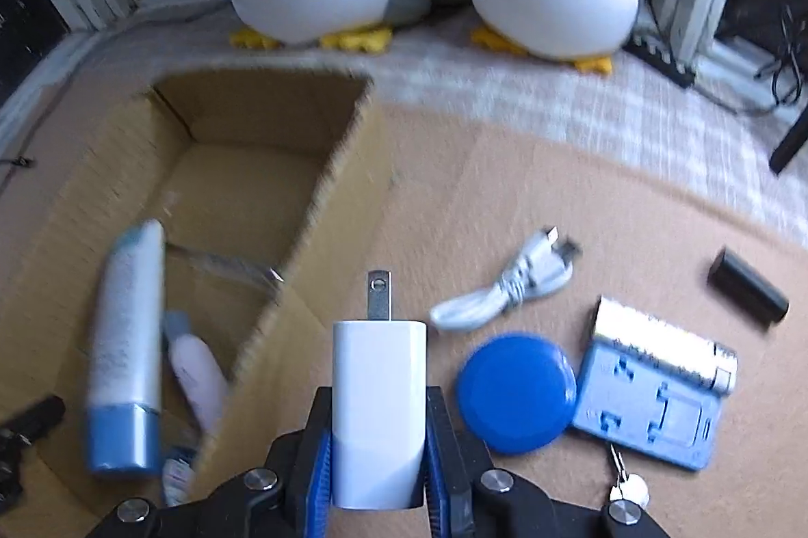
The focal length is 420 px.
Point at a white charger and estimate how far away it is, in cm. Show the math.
Pixel: (379, 362)
Endpoints: (332, 389), (425, 391)
Size in pixels = sqrt((425 - 332)^2 + (391 - 389)^2) = 93 px
True size ≈ 2.1 cm
Distance = focal length * true size / size in pixels = 420 * 2.1 / 93 = 9.5 cm
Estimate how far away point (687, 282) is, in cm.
17.3
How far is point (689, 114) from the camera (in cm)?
21.6
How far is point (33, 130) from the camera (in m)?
0.362
